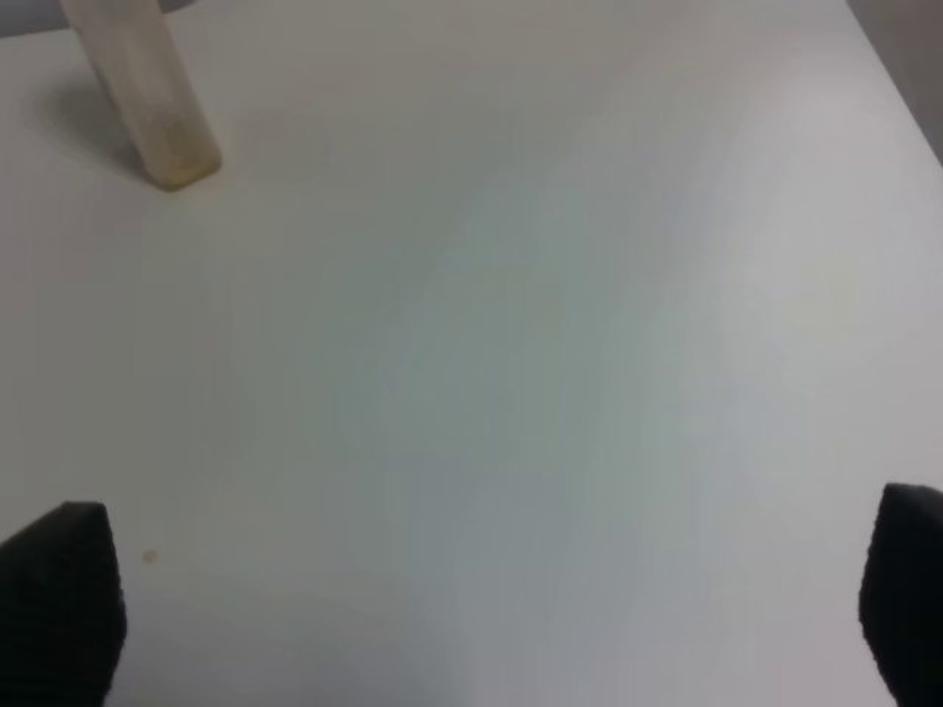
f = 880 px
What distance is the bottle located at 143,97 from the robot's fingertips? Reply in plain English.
The bottle located at 143,97 sits 0.42 meters from the gripper's fingertips.
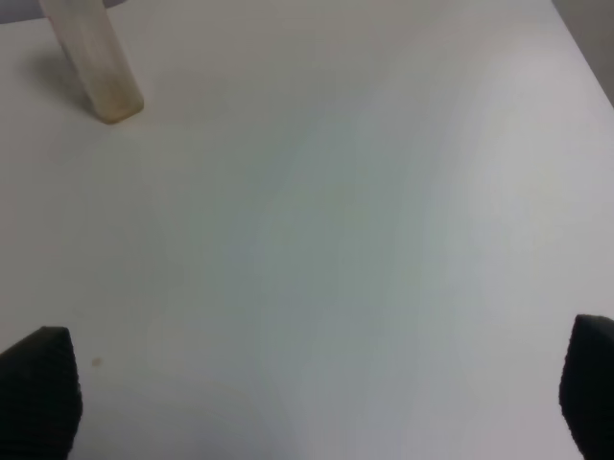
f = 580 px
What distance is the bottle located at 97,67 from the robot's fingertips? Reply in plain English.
The bottle located at 97,67 sits 0.42 meters from the gripper's fingertips.
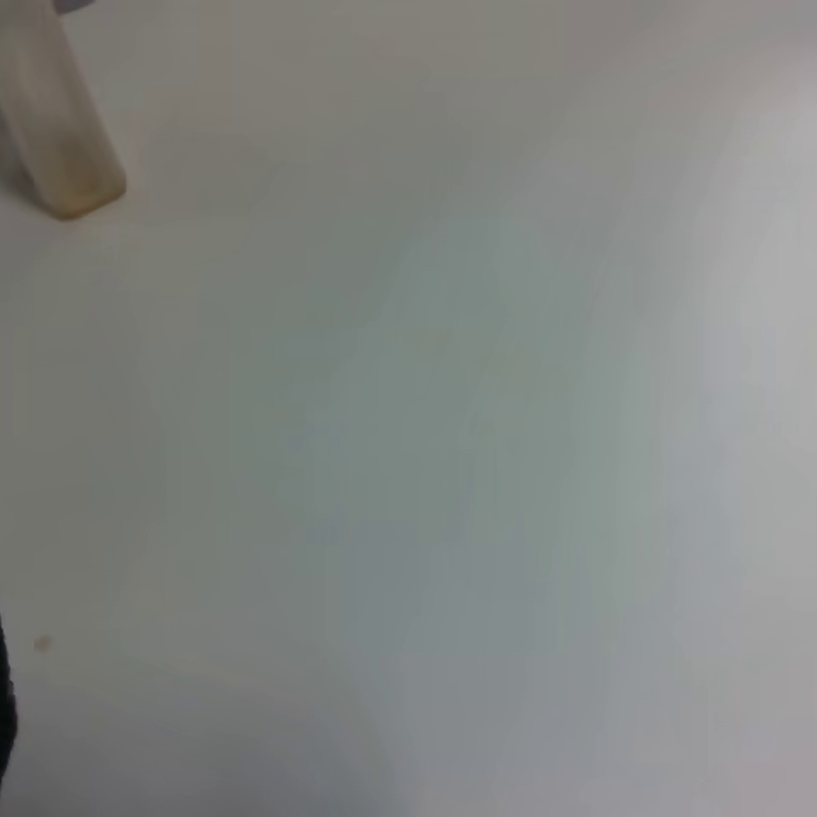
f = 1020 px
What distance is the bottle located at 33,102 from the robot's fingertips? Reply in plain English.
The bottle located at 33,102 sits 0.42 meters from the gripper's fingertips.
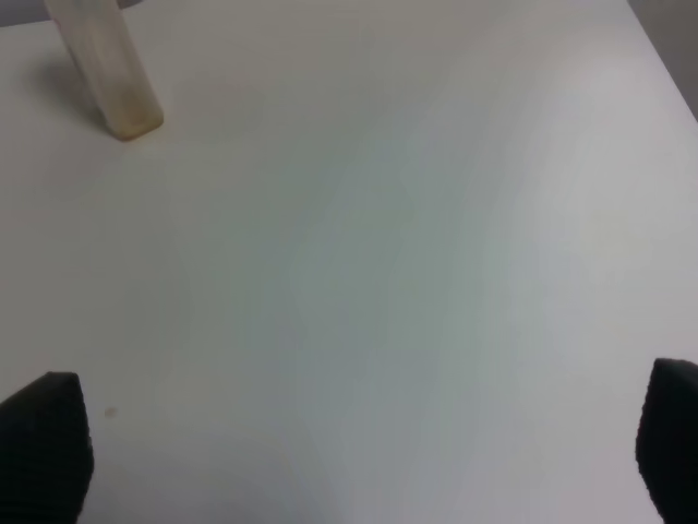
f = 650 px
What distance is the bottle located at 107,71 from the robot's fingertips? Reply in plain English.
The bottle located at 107,71 sits 0.42 meters from the gripper's fingertips.
